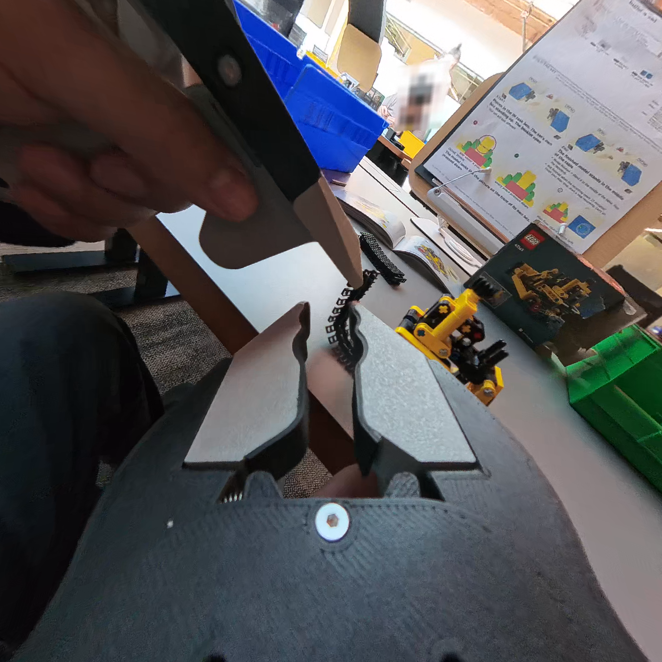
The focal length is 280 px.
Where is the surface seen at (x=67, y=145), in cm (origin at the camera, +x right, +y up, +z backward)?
(-8.6, 6.1, -9.1)

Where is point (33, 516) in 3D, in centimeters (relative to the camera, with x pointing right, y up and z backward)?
(-21.8, -13.7, -20.4)

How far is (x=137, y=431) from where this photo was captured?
1.316 ft

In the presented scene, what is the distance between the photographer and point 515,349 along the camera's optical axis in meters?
0.37

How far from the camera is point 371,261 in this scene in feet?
1.00

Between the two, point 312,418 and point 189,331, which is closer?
point 312,418

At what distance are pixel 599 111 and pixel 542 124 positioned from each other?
81 millimetres

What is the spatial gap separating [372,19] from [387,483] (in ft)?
7.97

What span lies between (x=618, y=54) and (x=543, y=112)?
5.95 inches

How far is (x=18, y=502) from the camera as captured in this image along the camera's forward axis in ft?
0.65

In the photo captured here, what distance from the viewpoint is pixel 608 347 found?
38.2 cm

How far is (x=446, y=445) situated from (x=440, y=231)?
63.5 cm

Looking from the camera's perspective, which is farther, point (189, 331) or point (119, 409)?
point (189, 331)

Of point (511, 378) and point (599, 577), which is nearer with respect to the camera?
point (599, 577)

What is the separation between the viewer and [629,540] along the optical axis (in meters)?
0.21

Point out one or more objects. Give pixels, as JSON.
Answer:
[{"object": "black track strip", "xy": [345, 319]}]

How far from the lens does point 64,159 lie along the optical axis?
92 millimetres

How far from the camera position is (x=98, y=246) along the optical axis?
101.1 cm
